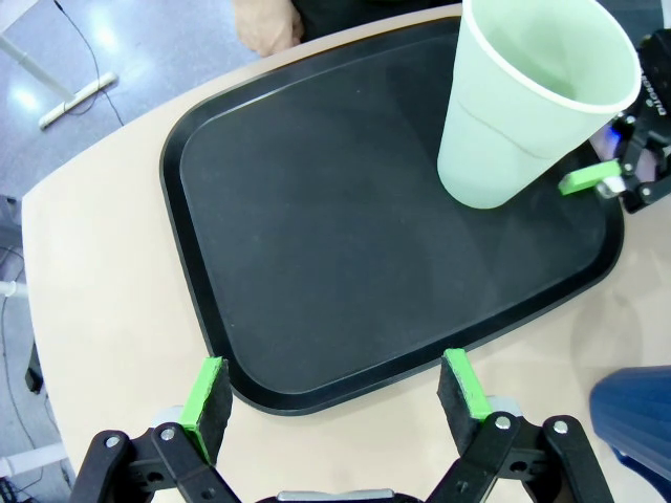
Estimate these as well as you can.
Camera distance of the mug at (633, 410)?
=> 6.9 inches
Camera distance of the point at (226, 292)?
=> 10.8 inches
Camera distance of the point at (482, 418)?
=> 3.9 inches
